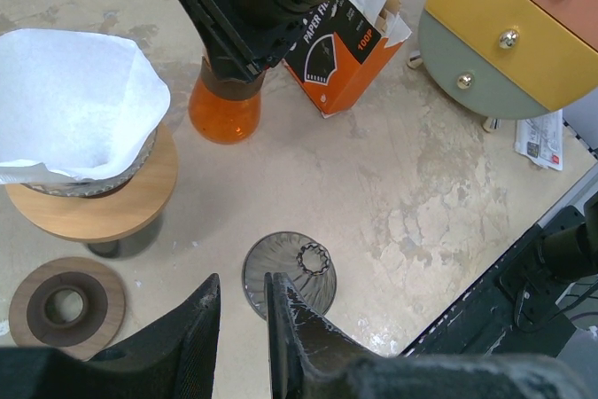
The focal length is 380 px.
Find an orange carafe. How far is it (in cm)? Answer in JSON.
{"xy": [224, 101], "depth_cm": 40.9}
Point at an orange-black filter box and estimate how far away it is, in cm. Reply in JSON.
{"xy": [338, 57], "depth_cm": 45.9}
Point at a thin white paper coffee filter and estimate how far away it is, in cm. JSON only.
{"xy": [62, 97], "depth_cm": 23.7}
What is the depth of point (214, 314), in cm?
12.0
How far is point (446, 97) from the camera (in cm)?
59.0
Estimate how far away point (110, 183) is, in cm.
21.2
